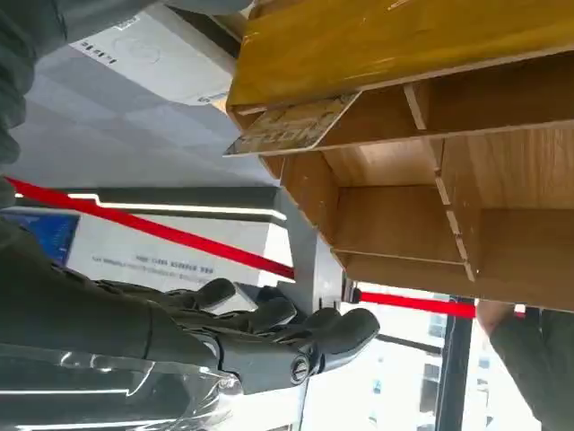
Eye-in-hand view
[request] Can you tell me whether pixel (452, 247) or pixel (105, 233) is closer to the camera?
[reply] pixel (452, 247)
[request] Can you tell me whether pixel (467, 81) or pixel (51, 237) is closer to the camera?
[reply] pixel (467, 81)
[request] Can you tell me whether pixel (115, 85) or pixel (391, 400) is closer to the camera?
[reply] pixel (115, 85)
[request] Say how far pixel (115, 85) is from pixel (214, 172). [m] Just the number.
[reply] 1.32
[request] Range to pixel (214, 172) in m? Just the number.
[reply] 3.28
